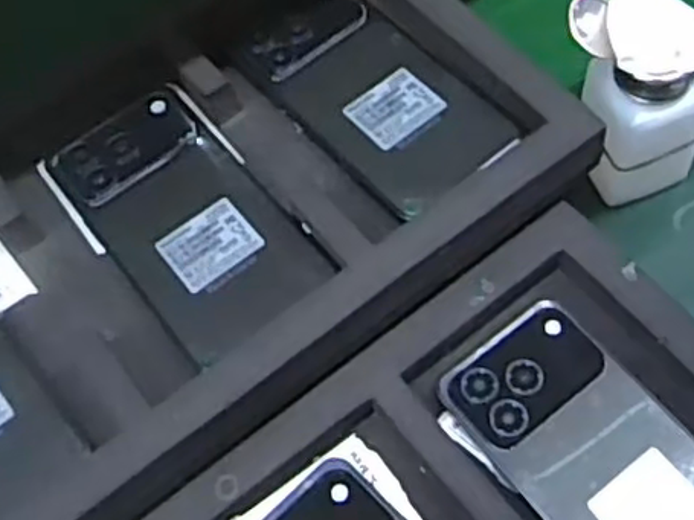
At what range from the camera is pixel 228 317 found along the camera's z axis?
0.413m

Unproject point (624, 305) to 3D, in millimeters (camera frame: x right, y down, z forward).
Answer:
(130, 22, 419)

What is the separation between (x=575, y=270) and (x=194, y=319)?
18.1 cm

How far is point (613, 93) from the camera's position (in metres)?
0.448

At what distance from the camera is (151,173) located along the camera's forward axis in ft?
1.516

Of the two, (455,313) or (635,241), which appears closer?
(455,313)

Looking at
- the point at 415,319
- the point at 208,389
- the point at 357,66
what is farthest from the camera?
the point at 357,66

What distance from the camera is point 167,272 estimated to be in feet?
1.408

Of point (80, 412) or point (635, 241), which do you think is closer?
point (80, 412)

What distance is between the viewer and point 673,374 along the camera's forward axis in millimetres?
406

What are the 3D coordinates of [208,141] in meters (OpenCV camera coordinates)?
(-0.069, -0.060, 0.471)

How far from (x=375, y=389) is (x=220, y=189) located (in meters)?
0.125

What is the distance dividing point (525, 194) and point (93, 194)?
0.210 metres

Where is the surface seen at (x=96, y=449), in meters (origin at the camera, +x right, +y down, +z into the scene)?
(-0.102, 0.078, 0.385)

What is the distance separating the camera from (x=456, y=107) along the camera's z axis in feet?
1.489

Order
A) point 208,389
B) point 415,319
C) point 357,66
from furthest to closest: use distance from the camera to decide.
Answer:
point 357,66
point 415,319
point 208,389

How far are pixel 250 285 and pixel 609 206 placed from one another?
0.218 meters

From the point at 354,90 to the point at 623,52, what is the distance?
0.439 ft

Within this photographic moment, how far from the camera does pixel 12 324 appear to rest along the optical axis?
17.24 inches

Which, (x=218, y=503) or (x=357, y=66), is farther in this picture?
(x=357, y=66)

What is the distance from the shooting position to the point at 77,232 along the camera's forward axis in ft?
1.506

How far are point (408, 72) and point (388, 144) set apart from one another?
4.6 cm

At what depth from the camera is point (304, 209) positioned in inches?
17.12
